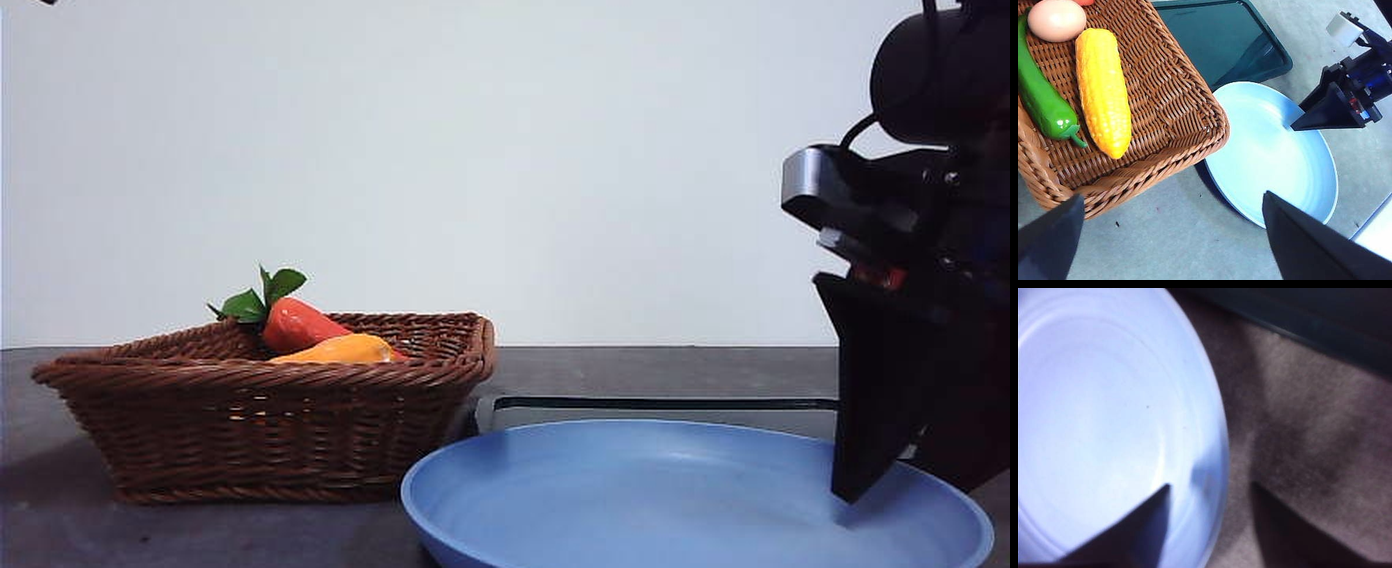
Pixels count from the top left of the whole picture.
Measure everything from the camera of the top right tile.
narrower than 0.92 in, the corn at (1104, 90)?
no
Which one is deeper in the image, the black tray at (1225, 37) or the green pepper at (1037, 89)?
The farther one is the black tray.
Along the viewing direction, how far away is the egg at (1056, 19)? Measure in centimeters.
Roughly 31.9 cm.
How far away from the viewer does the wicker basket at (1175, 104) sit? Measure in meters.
0.347 m from the camera.
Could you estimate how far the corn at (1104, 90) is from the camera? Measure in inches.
It's roughly 11.5 in from the lens.
